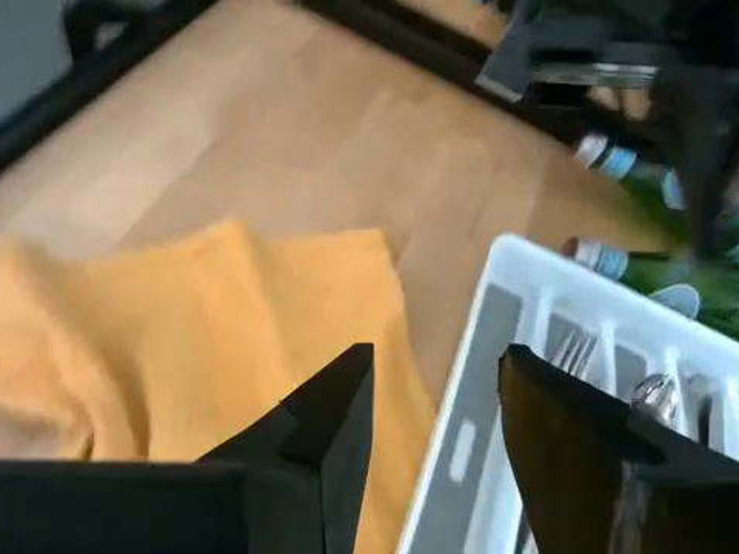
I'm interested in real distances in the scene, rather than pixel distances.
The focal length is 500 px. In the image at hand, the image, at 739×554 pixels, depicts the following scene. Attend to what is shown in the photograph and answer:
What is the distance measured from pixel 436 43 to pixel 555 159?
18.6cm

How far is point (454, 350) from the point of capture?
38.4cm

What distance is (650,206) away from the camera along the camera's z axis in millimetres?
499

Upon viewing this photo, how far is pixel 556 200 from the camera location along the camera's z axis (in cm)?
50.1

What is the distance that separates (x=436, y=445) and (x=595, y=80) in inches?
8.58

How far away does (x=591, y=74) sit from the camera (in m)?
0.235

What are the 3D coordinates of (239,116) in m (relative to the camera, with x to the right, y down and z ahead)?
(-0.118, -0.146, 0.454)

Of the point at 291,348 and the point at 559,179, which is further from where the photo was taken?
the point at 559,179

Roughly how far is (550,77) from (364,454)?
22.0 cm

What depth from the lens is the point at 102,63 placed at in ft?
1.403

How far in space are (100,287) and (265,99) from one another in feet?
0.775

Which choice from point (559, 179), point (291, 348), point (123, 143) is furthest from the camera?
point (559, 179)

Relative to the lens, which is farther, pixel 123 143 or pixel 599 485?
pixel 123 143

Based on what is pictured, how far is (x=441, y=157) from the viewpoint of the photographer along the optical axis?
1.612ft

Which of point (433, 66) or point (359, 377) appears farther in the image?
point (433, 66)

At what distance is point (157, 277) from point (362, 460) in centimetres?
29.7

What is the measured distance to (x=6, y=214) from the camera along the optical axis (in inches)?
13.82

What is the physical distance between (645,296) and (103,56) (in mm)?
502

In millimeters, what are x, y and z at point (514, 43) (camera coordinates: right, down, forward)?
(170, -273, 581)

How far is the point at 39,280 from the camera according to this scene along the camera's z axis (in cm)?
28.8

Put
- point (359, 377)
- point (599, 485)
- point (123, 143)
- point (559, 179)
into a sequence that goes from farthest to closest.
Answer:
point (559, 179) → point (123, 143) → point (359, 377) → point (599, 485)

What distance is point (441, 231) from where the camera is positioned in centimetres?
44.4

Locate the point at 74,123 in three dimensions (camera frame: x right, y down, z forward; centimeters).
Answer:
(-23.9, -12.4, 40.5)
